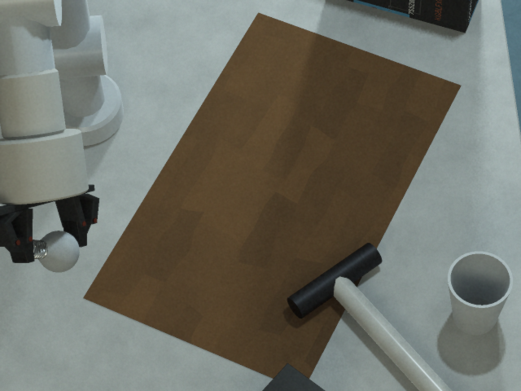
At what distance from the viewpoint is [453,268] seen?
67.22 inches

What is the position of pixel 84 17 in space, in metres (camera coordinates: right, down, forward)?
(-0.189, -0.191, 1.765)

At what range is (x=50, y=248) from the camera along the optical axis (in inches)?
57.17

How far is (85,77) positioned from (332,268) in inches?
13.62

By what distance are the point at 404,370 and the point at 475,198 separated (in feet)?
0.783

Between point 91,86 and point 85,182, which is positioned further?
point 91,86

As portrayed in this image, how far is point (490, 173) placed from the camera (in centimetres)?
185.9

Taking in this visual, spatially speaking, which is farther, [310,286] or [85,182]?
[310,286]

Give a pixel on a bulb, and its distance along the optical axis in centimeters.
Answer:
[57,251], 145.4 centimeters

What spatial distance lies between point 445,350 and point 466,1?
430mm

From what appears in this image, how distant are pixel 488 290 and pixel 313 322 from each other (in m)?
0.189

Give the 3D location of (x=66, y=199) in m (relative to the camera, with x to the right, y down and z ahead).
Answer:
(-0.174, 0.003, 1.477)

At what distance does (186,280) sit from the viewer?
179.9cm

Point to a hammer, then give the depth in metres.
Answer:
[365, 314], 1.740 metres

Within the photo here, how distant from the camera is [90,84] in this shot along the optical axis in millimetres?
1839

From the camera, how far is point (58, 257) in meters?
1.455

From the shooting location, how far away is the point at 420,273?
179.3cm

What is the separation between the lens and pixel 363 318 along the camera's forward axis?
1.740 m

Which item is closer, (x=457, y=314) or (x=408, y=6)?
(x=457, y=314)
